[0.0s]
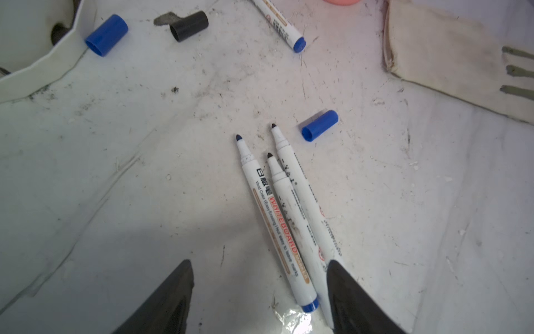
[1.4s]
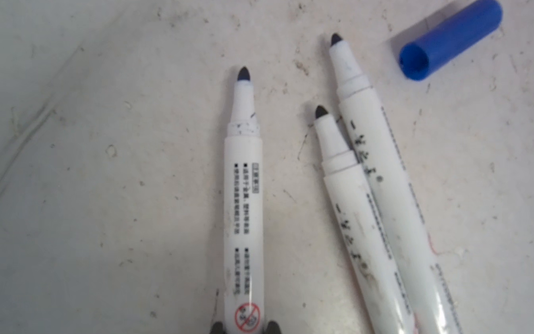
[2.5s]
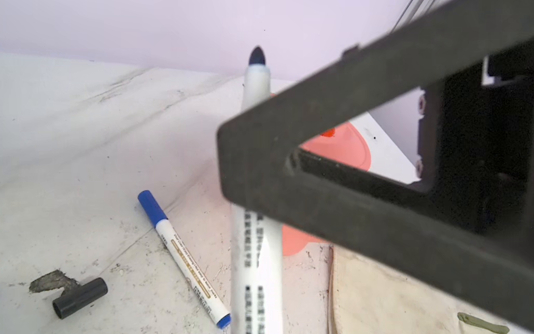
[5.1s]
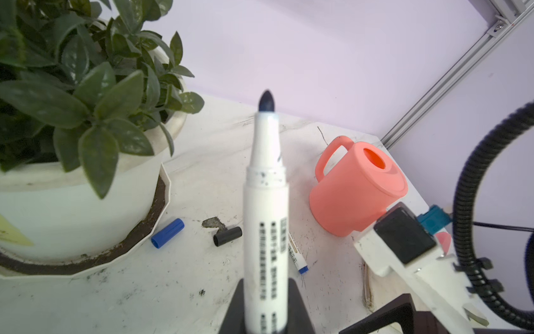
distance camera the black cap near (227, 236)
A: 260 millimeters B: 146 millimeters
A: 260 millimeters

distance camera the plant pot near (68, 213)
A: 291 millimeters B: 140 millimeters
B: 140 millimeters

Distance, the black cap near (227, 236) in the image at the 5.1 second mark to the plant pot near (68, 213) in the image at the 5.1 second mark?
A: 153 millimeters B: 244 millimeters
A: 153 millimeters

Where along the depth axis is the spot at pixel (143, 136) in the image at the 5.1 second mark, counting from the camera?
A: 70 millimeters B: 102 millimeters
B: 102 millimeters

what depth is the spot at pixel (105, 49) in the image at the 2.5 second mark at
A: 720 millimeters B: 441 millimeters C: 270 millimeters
B: 441 millimeters

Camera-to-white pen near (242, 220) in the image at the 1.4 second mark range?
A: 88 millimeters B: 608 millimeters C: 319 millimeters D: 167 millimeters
A: 88 millimeters

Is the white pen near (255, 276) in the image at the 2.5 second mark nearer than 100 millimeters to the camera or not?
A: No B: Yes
B: Yes

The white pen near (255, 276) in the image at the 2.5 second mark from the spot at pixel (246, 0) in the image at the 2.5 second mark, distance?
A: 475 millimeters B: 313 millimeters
A: 475 millimeters

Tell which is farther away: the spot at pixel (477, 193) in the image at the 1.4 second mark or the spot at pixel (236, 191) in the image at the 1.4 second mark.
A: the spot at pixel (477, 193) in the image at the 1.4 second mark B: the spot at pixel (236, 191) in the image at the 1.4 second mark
A: the spot at pixel (477, 193) in the image at the 1.4 second mark

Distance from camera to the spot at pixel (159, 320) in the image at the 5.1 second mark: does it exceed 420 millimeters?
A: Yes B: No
B: No

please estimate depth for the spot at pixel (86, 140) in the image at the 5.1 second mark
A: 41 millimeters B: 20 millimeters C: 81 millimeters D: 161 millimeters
C: 81 millimeters

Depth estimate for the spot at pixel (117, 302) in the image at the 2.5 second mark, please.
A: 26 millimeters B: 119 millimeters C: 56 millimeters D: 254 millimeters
D: 254 millimeters

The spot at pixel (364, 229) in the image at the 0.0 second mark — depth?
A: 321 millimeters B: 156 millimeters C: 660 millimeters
B: 156 millimeters

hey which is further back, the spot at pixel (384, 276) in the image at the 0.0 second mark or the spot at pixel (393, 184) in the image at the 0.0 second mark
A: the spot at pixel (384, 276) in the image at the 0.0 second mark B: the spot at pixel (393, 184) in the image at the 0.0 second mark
B: the spot at pixel (393, 184) in the image at the 0.0 second mark

